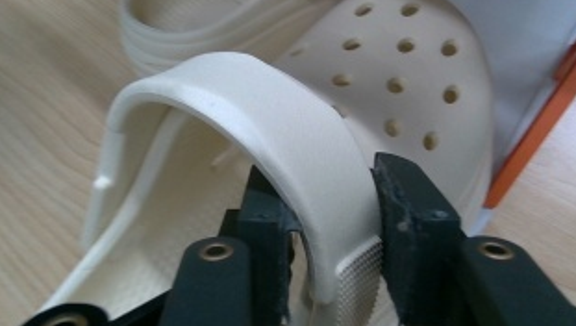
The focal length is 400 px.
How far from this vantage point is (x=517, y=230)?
19.7 centimetres

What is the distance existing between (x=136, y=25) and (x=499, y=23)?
0.23m

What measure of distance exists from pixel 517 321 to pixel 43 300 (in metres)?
0.20

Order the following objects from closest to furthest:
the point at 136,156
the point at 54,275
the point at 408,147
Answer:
the point at 136,156 < the point at 408,147 < the point at 54,275

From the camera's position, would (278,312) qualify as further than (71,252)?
No

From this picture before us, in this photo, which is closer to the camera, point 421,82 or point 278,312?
point 278,312

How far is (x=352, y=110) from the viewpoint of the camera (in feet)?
0.56

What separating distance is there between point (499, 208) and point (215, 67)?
174mm

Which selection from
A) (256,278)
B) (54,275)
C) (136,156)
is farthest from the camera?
(54,275)

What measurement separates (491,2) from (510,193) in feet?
0.50

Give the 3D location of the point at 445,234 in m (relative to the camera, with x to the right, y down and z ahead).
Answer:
(0.029, 0.013, 0.073)

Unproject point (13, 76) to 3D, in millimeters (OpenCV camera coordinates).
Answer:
(-180, -57, 268)

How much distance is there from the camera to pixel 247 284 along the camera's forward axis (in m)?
0.06

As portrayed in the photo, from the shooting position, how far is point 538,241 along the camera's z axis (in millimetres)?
193

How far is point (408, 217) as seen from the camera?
0.07 meters

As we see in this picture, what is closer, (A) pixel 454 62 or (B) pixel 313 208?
(B) pixel 313 208

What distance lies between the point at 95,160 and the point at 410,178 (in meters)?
0.20

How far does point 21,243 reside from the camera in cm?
20.3

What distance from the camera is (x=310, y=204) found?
8.1 centimetres

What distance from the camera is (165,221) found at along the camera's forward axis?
0.16 meters

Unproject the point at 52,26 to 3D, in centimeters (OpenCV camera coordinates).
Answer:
(-17.0, -9.9, 29.6)

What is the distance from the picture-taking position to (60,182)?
0.728 ft

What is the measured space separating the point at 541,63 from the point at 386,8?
0.12 m
